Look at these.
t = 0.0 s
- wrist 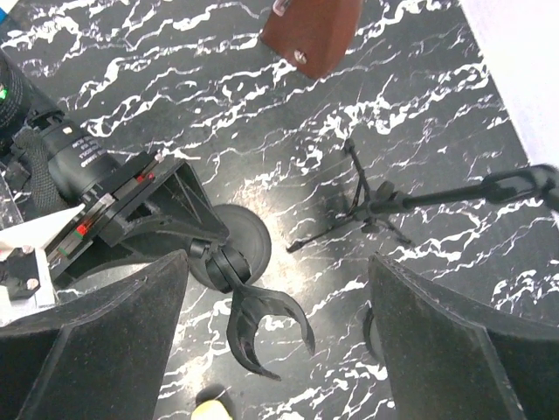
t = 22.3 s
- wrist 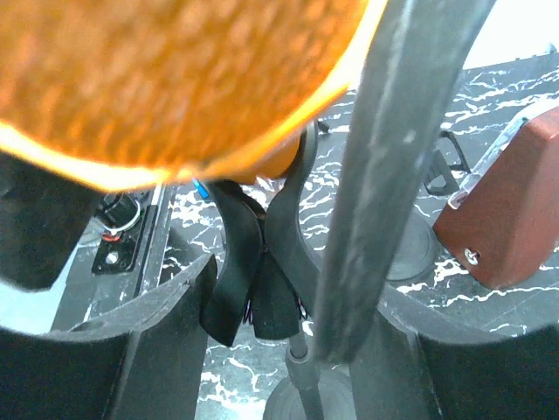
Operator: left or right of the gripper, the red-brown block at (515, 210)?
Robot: Right.
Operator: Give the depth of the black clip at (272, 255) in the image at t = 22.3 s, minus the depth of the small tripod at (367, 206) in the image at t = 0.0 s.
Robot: -28.8 cm.
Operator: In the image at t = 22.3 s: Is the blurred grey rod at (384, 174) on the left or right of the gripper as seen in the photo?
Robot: Right.
